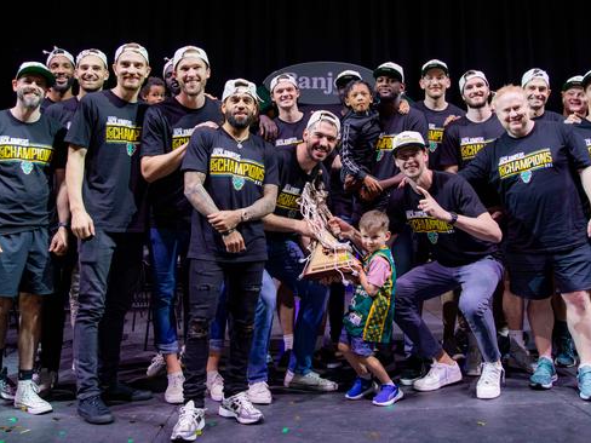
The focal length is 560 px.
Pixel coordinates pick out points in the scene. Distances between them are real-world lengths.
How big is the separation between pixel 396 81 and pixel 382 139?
479 millimetres

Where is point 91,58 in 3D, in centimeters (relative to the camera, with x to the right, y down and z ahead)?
(-130, -104, 363)

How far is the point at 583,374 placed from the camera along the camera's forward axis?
121 inches

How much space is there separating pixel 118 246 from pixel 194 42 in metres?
5.49

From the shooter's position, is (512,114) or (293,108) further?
(293,108)

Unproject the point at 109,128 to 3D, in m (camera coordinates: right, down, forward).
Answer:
(-1.03, -0.52, 3.17)

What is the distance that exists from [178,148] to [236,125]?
43 centimetres

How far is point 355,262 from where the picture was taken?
3.10m

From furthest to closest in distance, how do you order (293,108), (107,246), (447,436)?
1. (293,108)
2. (107,246)
3. (447,436)

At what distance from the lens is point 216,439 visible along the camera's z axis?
8.53 ft

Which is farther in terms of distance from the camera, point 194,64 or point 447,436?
point 194,64

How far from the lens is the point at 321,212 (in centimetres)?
345

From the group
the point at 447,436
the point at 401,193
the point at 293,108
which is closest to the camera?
the point at 447,436

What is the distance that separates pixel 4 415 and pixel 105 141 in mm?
1577

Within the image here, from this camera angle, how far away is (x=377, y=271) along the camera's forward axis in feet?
10.4

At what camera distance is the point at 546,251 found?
10.6ft

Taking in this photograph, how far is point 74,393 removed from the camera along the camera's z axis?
3528 millimetres

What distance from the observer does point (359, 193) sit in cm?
380

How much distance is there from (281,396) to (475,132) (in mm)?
2292

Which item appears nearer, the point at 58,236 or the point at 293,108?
the point at 58,236

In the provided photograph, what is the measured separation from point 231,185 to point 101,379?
1.41m

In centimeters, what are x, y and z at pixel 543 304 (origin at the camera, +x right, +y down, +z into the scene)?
(155, 52, 339)

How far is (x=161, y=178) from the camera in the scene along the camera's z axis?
330 cm
